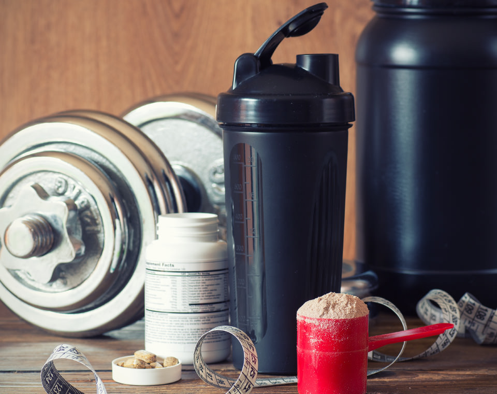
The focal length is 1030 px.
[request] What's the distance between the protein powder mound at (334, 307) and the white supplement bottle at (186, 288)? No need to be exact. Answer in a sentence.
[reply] It's about 12 centimeters.
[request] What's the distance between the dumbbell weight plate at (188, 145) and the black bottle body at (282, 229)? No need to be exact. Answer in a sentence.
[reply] It's about 25 centimeters.
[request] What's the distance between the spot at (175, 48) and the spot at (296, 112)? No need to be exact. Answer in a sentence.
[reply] It's about 40 centimeters.
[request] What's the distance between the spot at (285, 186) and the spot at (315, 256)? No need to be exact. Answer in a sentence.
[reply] It's about 5 centimeters.
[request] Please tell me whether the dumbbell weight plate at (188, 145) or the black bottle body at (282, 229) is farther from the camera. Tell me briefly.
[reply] The dumbbell weight plate.
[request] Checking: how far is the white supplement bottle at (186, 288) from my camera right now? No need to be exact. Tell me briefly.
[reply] 76 centimeters, roughly.
